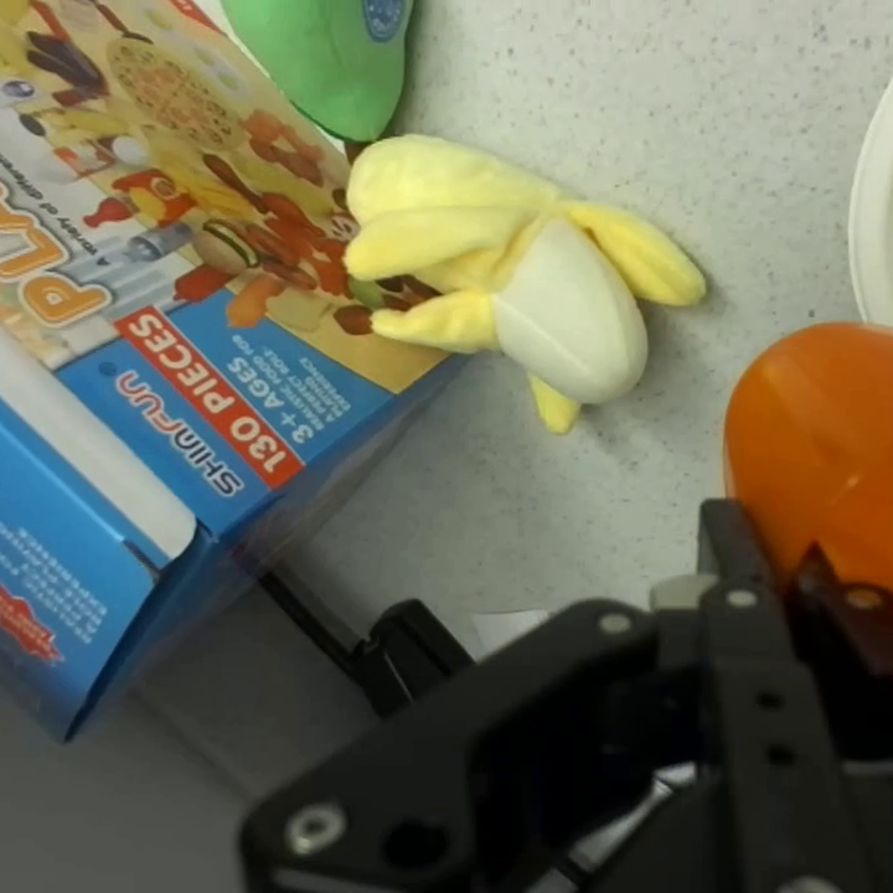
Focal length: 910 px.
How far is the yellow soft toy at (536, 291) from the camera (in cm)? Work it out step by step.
Actual size ≈ 12.3 cm
Edges: (349, 187), (647, 353)
Size in pixels = sqrt((647 - 349)^2 + (353 - 187)^2) = 341 px
Distance = focal length * actual size / size in pixels = 910 * 12.3 / 341 = 32.8 cm
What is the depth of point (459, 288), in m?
0.32
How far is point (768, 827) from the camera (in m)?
0.08
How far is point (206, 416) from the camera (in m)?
0.28
